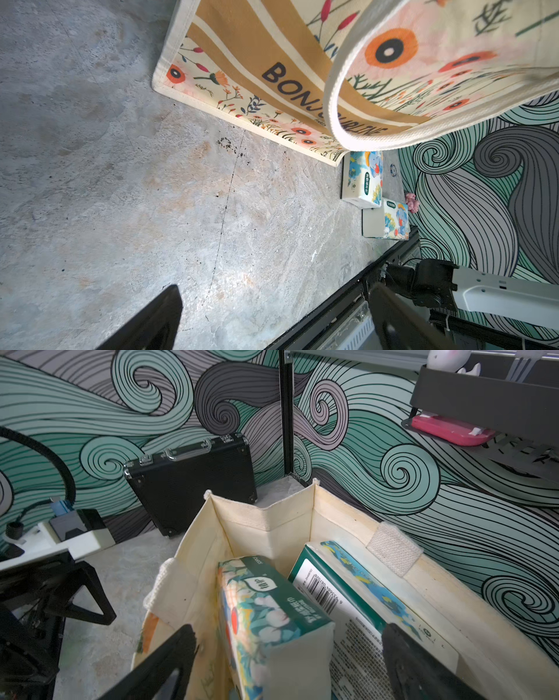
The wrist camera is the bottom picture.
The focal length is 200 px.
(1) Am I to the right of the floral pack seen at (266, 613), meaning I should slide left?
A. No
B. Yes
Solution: B.
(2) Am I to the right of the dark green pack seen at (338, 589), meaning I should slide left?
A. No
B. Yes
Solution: A.
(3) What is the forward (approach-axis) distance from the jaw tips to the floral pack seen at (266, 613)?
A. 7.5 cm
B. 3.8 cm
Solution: B.
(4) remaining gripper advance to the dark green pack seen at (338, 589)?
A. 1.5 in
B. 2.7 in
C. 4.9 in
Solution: B.
